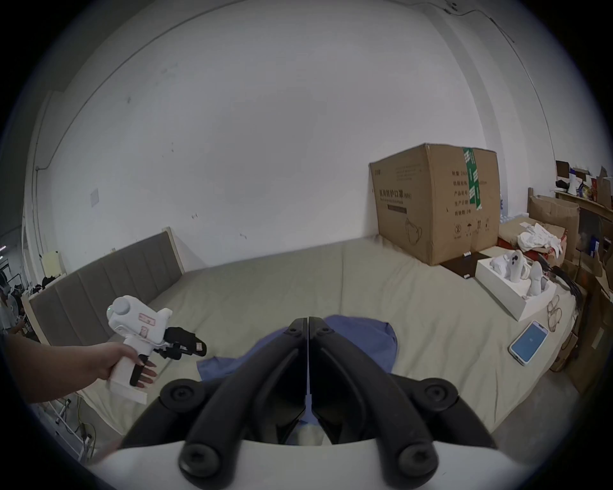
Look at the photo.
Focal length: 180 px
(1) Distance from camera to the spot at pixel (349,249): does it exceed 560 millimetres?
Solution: Yes
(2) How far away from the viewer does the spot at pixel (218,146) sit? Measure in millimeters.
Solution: 1011 millimetres
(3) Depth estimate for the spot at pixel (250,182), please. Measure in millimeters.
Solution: 1094 millimetres
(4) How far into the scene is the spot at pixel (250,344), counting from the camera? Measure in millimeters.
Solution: 438 millimetres
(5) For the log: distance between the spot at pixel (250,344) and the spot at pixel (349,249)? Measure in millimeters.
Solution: 740 millimetres
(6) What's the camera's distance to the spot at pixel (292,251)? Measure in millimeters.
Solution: 1179 millimetres
